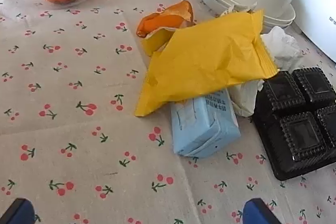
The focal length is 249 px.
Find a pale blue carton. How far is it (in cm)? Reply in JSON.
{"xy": [202, 128], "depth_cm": 17.0}
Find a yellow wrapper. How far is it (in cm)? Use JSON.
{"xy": [208, 63], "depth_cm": 16.2}
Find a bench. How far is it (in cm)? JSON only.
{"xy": [51, 128], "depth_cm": 20.0}
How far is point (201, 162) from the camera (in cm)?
20.9
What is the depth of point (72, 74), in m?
0.230
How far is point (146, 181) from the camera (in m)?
0.191
